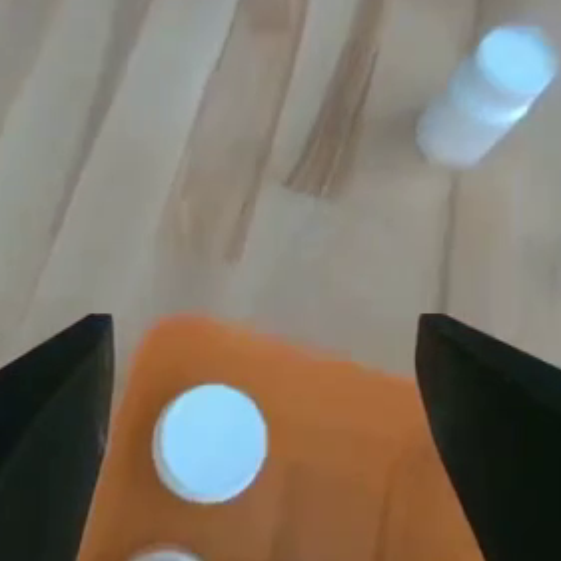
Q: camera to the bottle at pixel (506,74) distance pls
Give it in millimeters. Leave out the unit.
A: 290
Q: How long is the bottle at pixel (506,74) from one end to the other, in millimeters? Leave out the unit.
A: 80
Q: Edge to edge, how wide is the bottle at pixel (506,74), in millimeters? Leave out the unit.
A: 37
